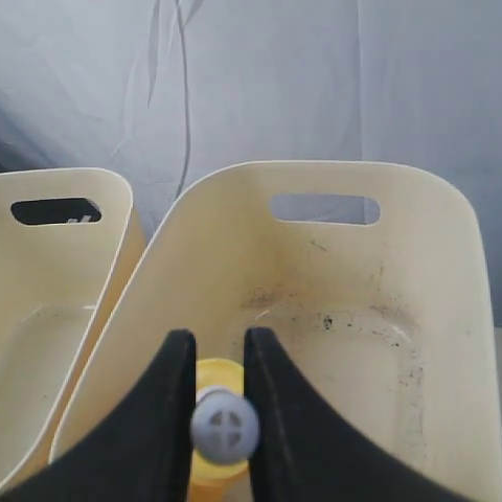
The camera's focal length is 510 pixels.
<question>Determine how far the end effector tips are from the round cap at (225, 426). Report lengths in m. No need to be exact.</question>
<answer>0.03 m</answer>
